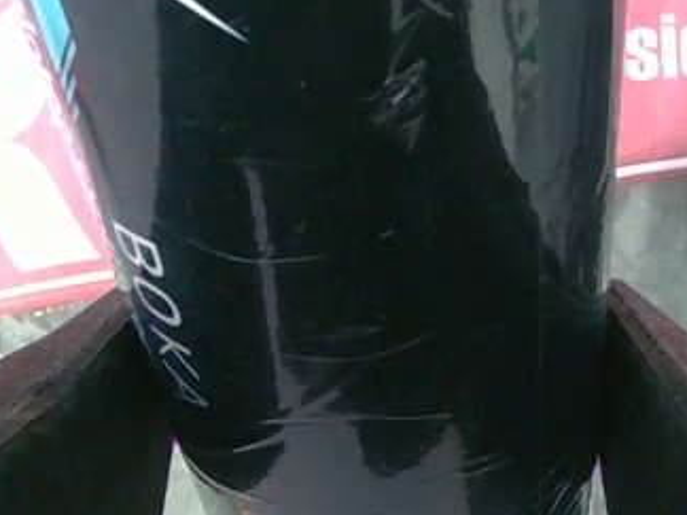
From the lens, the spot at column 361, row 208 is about 0.085 m away.
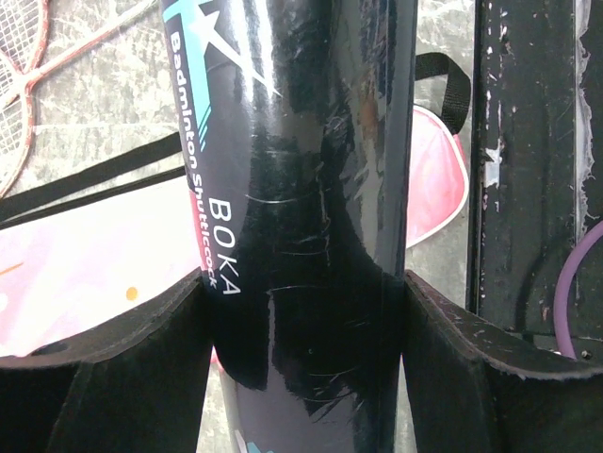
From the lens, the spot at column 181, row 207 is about 0.350 m away.
